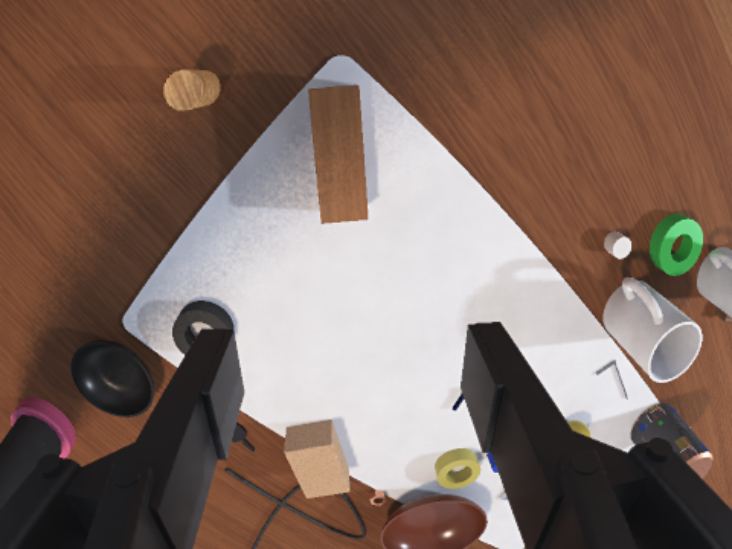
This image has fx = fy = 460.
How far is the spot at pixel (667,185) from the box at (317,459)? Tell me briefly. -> Approximately 459 mm.
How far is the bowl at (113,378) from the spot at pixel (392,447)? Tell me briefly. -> Approximately 321 mm.
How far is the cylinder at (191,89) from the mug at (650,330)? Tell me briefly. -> Approximately 437 mm.
